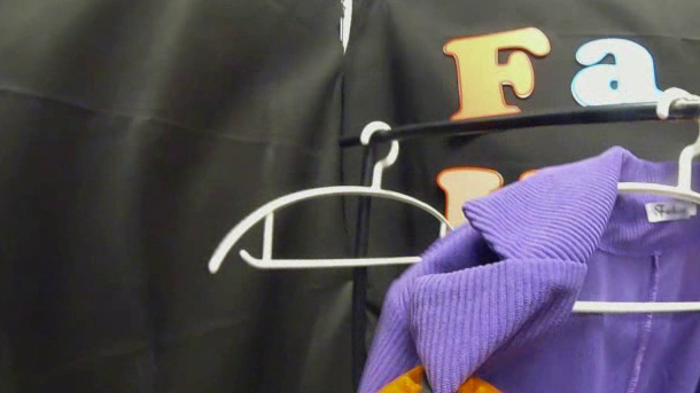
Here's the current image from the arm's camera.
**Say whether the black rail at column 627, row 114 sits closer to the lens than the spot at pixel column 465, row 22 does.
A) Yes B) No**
A

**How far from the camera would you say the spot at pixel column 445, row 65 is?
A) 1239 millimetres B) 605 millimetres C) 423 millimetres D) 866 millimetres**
D

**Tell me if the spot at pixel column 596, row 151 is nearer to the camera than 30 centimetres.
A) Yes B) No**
B

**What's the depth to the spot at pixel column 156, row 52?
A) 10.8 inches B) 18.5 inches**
B

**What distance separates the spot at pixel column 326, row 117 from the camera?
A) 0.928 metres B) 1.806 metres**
A

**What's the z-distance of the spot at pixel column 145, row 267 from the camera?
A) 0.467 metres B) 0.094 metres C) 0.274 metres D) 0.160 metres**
A

